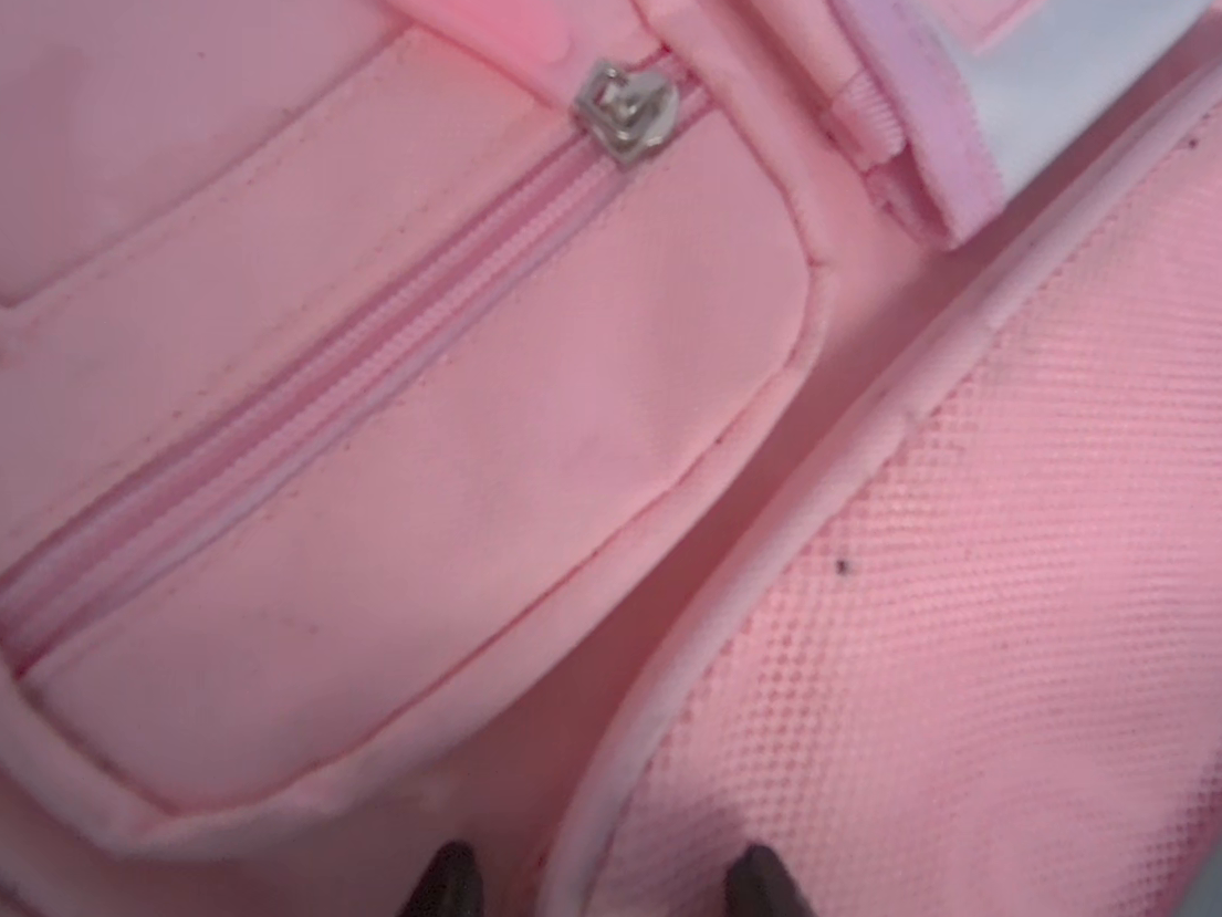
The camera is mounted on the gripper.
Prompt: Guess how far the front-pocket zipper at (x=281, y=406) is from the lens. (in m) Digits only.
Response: 0.086

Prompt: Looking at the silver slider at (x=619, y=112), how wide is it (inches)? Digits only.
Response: 0.5

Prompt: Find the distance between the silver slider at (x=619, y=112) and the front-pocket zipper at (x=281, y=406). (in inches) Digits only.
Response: 2.2

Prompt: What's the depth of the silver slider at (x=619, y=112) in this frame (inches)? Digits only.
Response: 4.0

